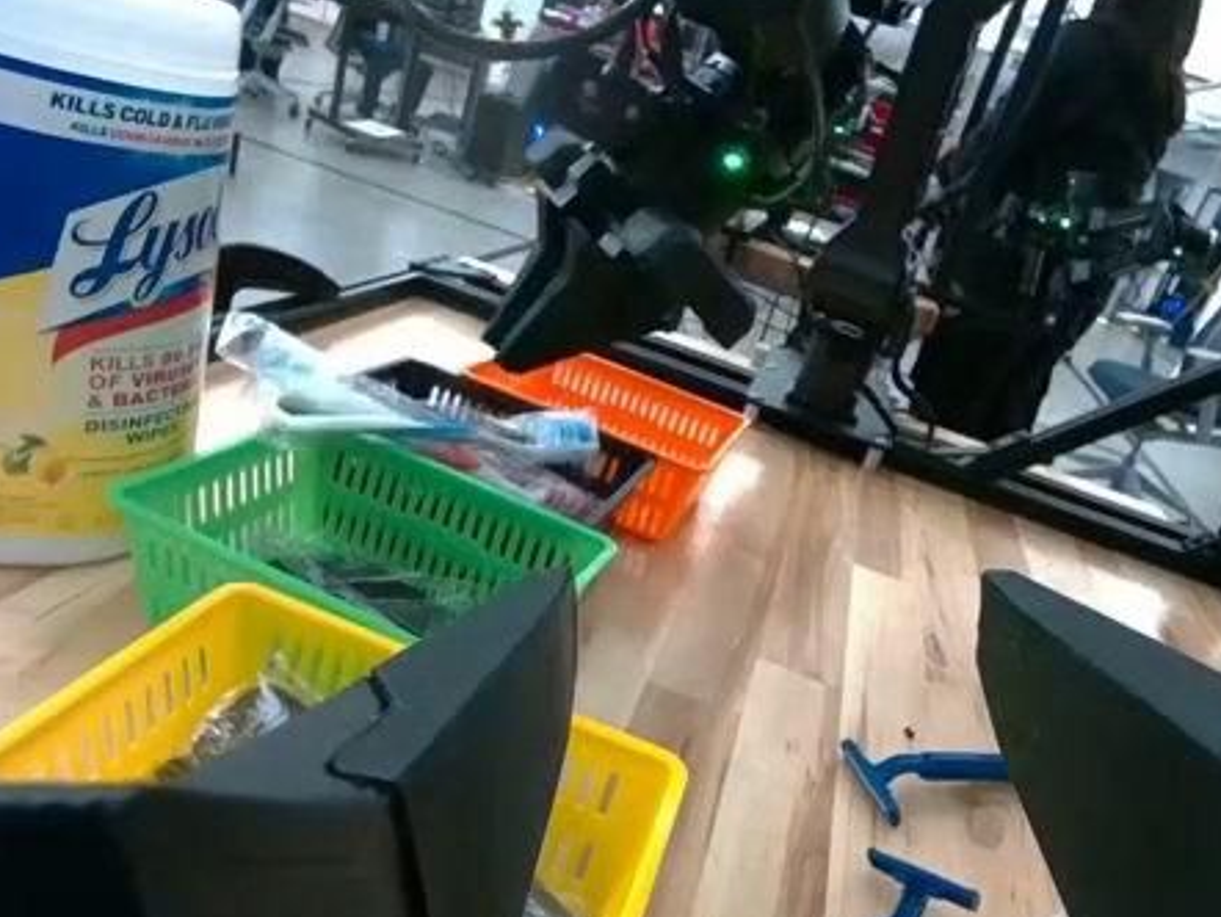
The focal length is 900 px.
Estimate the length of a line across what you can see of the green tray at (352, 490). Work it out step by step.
Physical size ≈ 17.5 cm
Opposite edges: (126, 521), (614, 553)
Apparent size = √((614 − 126)² + (553 − 521)²) = 489 px
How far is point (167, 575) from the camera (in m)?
0.310
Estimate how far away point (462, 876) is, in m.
0.068
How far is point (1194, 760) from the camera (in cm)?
6.7
